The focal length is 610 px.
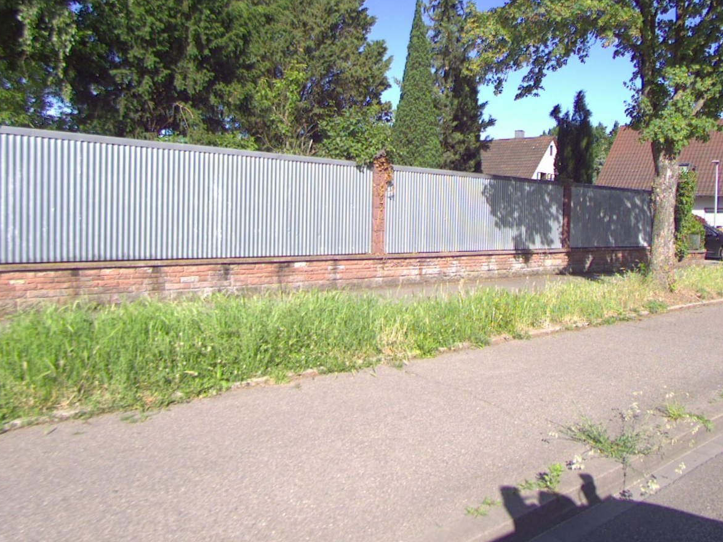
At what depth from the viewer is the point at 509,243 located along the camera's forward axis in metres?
13.5

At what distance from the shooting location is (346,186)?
1050cm

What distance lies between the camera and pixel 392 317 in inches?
264

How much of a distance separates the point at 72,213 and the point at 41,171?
612 millimetres

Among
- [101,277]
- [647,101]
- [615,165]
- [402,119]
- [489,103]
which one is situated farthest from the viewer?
[615,165]

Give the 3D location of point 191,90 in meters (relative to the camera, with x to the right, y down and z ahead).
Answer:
(-2.90, -2.96, 10.28)

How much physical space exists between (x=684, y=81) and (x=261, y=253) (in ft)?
25.3

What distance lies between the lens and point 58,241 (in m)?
7.65

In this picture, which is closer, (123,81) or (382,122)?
(123,81)

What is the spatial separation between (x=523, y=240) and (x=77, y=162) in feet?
31.4

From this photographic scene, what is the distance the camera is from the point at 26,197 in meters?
7.36

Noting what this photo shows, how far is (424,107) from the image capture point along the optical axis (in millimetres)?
12292

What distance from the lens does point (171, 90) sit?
400 inches

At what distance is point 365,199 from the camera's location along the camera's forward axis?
1103 cm

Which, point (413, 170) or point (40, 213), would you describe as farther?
point (413, 170)

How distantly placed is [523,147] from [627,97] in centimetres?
3550

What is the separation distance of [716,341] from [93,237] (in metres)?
7.79

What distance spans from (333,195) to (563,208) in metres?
7.01

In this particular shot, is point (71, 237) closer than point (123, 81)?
Yes

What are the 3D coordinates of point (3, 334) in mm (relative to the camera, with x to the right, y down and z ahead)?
(-2567, 435, 4438)

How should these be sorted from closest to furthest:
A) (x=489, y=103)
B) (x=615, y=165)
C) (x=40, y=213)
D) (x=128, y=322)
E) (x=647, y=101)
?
(x=128, y=322), (x=40, y=213), (x=647, y=101), (x=489, y=103), (x=615, y=165)

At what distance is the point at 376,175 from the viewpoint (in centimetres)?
1087

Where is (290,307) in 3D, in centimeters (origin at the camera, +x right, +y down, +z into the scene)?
(-73, 36, 636)
